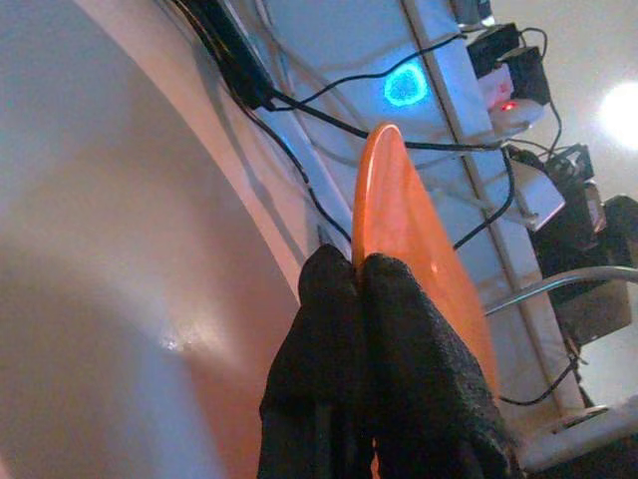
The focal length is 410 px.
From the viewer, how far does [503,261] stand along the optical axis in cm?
56.0

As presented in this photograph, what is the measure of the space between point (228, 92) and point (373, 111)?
179 millimetres

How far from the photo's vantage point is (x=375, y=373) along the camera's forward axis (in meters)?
0.064

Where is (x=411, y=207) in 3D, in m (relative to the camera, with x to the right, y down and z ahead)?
(0.041, -0.016, 0.186)

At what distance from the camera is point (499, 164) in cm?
51.2

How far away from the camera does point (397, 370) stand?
0.062 metres

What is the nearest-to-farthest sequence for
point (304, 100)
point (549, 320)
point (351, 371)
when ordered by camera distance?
1. point (351, 371)
2. point (304, 100)
3. point (549, 320)

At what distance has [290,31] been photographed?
43.6 centimetres

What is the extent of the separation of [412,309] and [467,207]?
0.493 metres

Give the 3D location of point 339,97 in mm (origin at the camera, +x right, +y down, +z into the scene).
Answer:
(18, -165, 456)

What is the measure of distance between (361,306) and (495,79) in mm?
570

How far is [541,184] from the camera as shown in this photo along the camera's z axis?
0.518m

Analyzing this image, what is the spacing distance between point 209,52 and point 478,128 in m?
0.327

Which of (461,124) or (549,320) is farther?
(549,320)

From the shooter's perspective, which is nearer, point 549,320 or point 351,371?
point 351,371

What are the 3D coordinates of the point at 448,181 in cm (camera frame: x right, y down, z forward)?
(15.8, -7.8, 51.1)

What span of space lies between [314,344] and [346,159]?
0.441 m

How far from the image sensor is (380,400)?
62 millimetres

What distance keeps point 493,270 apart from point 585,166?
366 mm

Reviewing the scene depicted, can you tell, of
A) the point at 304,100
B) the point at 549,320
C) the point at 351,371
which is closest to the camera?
the point at 351,371

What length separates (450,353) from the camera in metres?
0.062

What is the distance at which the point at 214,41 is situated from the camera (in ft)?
1.159

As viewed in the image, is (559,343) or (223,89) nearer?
(223,89)
